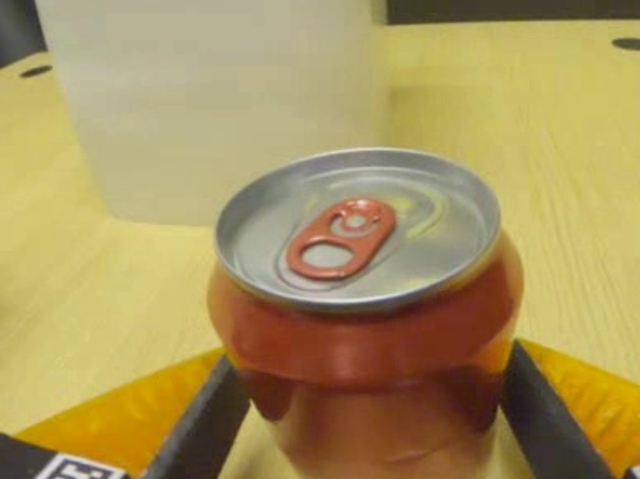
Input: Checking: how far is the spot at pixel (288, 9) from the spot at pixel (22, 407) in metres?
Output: Around 0.262 meters
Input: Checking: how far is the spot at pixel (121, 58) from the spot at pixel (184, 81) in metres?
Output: Around 0.041 meters
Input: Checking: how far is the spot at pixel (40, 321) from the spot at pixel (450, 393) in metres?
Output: Around 0.243 meters
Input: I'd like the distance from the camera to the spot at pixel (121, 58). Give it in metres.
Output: Around 0.263 meters
